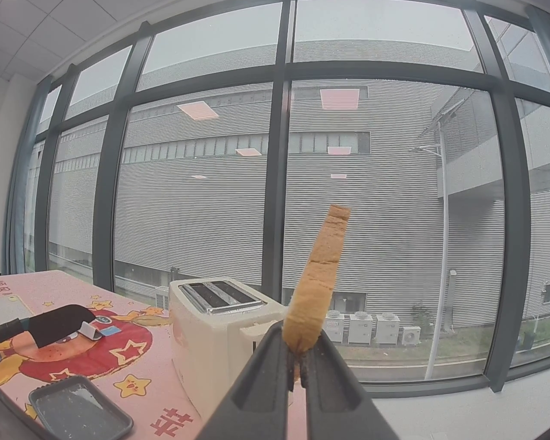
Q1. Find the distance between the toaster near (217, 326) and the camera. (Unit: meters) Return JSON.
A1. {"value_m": 0.23}

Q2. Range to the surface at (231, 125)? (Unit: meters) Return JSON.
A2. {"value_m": 1.42}

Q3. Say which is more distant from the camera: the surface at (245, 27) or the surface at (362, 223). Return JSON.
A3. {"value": "surface at (245, 27)"}

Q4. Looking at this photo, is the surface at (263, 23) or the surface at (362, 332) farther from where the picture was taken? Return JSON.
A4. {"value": "surface at (263, 23)"}

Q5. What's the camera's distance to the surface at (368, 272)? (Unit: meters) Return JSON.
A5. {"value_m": 1.15}

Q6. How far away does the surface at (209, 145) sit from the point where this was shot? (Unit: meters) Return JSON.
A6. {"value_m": 1.46}

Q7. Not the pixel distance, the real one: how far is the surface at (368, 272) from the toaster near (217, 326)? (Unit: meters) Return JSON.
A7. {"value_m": 1.09}

